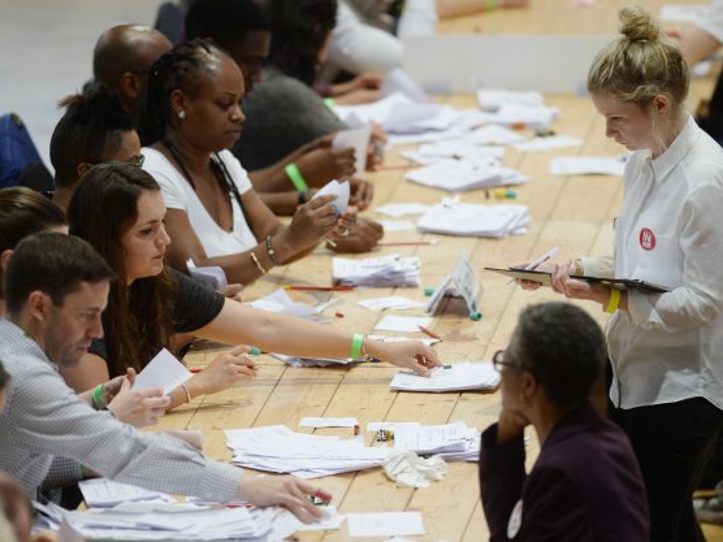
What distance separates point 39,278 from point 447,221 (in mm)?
4968

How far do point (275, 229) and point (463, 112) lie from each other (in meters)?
4.08

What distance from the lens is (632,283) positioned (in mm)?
6774

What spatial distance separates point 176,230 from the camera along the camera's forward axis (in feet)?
28.9

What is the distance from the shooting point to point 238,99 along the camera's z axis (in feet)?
30.6

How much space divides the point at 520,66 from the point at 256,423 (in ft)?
24.6

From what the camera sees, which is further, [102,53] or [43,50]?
[43,50]

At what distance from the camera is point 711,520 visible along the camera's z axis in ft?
33.2

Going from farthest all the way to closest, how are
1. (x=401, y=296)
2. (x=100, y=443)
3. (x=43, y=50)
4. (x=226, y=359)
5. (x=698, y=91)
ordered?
(x=43, y=50) → (x=698, y=91) → (x=401, y=296) → (x=226, y=359) → (x=100, y=443)

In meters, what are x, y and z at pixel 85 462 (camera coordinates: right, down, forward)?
(-0.56, 0.39, 5.95)

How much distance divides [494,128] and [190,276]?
4739 millimetres

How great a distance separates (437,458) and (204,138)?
2.56 m

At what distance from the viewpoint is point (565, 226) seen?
10.7 m

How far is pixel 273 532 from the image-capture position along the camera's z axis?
19.9 ft

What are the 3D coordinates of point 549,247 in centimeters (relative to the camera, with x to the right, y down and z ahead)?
(66, -8, 1021)

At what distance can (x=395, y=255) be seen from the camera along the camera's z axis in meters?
10.0

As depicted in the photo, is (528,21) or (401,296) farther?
(528,21)

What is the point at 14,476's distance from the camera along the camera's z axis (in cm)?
607

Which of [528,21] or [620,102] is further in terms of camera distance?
[528,21]

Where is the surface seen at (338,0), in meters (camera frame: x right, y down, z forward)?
(-0.12, -1.39, 15.03)

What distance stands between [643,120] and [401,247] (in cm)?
369

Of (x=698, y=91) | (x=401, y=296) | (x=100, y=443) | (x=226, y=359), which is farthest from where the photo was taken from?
(x=698, y=91)

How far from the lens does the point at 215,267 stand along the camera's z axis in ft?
29.1
